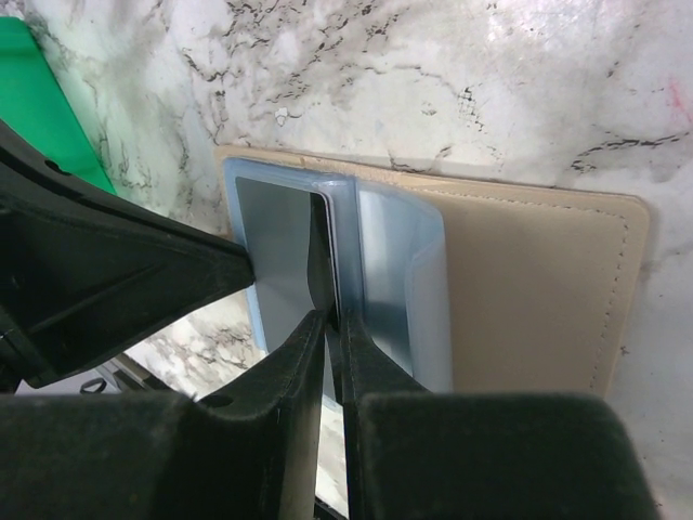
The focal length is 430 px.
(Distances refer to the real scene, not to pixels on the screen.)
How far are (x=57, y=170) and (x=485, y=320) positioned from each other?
160 mm

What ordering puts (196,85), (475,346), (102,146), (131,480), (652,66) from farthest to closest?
(102,146) > (196,85) > (475,346) > (652,66) > (131,480)

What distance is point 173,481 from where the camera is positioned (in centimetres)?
3.3

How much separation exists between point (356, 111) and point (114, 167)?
223 mm

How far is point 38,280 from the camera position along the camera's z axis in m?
0.143

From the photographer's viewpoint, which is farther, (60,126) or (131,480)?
(60,126)

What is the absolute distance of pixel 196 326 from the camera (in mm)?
287

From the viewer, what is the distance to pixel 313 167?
0.147 m

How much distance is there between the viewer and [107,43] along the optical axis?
0.725ft

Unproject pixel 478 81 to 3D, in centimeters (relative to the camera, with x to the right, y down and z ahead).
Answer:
(3.0, -4.2, 9.9)

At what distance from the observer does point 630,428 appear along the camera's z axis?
0.343ft

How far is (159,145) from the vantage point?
22.4 centimetres

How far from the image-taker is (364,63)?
0.388ft

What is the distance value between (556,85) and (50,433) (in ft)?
0.328

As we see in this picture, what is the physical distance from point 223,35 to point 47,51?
21.7 cm

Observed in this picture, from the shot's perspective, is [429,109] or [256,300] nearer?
[429,109]

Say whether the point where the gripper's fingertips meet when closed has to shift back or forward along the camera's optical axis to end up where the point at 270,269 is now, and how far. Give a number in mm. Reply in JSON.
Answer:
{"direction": "forward", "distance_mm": 28}

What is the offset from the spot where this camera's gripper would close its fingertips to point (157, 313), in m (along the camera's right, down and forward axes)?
(-0.071, 0.001, 0.020)

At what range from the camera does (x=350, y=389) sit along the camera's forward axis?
79 mm

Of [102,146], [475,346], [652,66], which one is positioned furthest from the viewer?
[102,146]

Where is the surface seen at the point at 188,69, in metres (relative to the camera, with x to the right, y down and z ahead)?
(-0.068, -0.082, 0.179)

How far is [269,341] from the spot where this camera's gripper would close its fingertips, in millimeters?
61

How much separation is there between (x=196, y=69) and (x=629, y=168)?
0.532 ft

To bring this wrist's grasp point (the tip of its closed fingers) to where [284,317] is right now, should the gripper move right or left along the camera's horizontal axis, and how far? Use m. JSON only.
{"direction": "left", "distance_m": 0.022}

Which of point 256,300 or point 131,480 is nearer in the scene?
point 131,480

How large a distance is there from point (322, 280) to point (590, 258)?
3.38 inches

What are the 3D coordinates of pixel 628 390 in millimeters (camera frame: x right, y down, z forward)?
(67, 31, 101)
